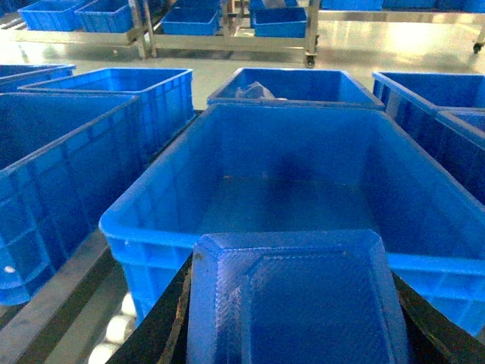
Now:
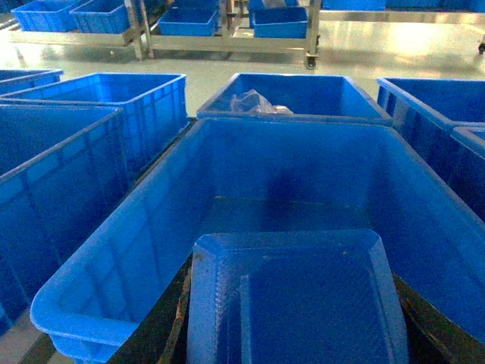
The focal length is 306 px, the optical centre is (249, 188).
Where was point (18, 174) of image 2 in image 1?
[58, 145]
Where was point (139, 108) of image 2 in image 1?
[152, 98]
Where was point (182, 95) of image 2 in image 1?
[188, 88]
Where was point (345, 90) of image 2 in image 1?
[342, 82]
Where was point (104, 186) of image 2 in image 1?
[124, 165]
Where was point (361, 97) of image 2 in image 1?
[356, 87]
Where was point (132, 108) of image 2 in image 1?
[146, 97]
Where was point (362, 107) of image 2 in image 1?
[357, 95]
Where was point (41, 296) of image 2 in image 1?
[104, 218]
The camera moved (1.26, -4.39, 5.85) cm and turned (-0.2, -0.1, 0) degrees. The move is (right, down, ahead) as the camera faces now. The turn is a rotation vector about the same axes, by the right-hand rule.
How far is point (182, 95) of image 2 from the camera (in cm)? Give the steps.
In image 1: (188, 88)
Lens distortion: small
With the camera's turn undone = (188, 88) rotated by (0.2, 0.1, 0) degrees = (188, 87)
Shift in y = 87 − 95 = -8 px, too small to triangulate
Depth ≈ 97.4 cm
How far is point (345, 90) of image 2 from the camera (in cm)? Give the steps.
In image 1: (342, 82)
Lens distortion: small
With the camera's turn undone = (342, 82) rotated by (0.2, 0.1, 0) degrees = (343, 81)
Shift in y = 81 − 90 = -9 px, too small to triangulate
Depth ≈ 87.4 cm
